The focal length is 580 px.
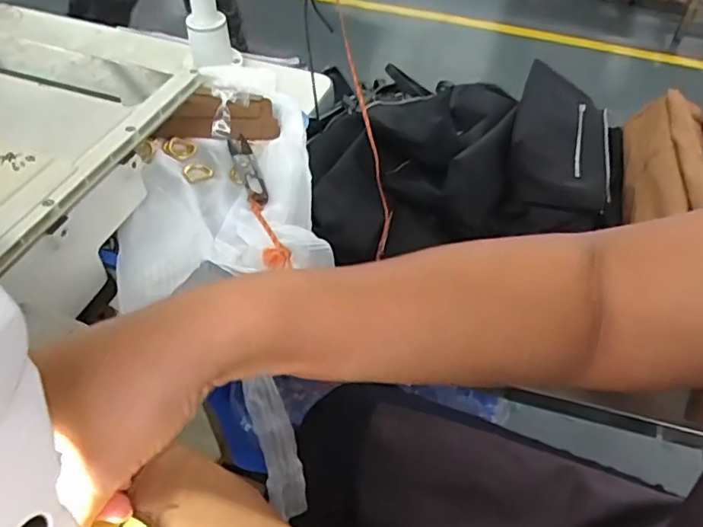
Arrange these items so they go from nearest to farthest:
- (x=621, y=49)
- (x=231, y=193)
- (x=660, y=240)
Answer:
(x=660, y=240) < (x=231, y=193) < (x=621, y=49)

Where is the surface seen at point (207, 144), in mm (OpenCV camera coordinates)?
(-152, -125, 606)

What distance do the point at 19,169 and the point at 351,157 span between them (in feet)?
1.055

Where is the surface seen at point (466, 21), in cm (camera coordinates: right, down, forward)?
(48.6, -102.5, 244.7)

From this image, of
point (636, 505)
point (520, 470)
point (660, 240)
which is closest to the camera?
point (660, 240)

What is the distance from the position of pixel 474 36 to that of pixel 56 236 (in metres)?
2.441

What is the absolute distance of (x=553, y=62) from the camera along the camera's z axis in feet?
8.409

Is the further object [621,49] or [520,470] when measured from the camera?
[621,49]

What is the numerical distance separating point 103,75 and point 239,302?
42.6cm

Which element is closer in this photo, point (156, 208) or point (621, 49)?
point (156, 208)

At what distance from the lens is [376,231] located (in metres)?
0.616

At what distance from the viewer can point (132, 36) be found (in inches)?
32.24

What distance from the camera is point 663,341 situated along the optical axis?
28.2 centimetres

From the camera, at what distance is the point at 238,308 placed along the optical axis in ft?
0.825

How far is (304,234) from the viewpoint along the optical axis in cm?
53.9

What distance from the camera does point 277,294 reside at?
0.850 feet

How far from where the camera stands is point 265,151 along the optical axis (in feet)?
1.975

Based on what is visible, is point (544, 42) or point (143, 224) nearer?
point (143, 224)

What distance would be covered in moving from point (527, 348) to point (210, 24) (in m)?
0.621

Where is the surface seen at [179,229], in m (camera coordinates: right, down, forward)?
(-0.145, -0.029, 0.488)

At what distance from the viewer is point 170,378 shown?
0.237m

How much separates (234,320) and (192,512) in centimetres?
9.8

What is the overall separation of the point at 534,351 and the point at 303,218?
304 millimetres
